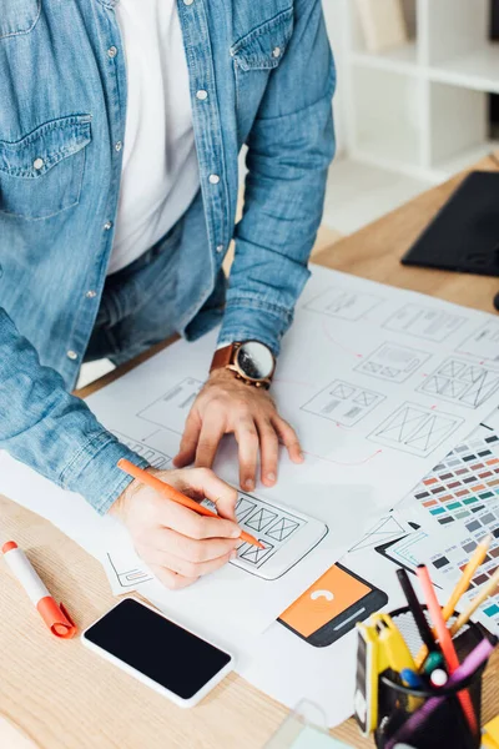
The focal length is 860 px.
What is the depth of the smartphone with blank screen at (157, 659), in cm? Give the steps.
Opposite edges: (102, 616), (214, 686)
Real span across the line of sight ≈ 12.9 cm
Apparent span = √((214 - 102)² + (686 - 616)²) = 132 px
Depth = focal length × real span / apparent span = 860 × 12.9 / 132 = 84.0 cm
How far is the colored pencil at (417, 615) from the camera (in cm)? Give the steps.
Opposite edges: (399, 568), (434, 652)
Real span across the line of sight ≈ 7.2 cm
Apparent span = √((434 - 399)² + (652 - 568)²) = 91 px
Depth = focal length × real span / apparent span = 860 × 7.2 / 91 = 68.0 cm
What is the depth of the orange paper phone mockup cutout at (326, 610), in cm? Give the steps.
Opposite edges: (301, 639), (364, 579)
Real span across the line of sight ≈ 8.7 cm
Apparent span = √((364 - 301)² + (639 - 579)²) = 87 px
Depth = focal length × real span / apparent span = 860 × 8.7 / 87 = 86.0 cm
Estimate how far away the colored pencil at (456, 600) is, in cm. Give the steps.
Opposite edges: (490, 535), (418, 668)
Real span across the line of sight ≈ 12.2 cm
Apparent span = √((490 - 418)² + (668 - 535)²) = 151 px
Depth = focal length × real span / apparent span = 860 × 12.2 / 151 = 69.5 cm
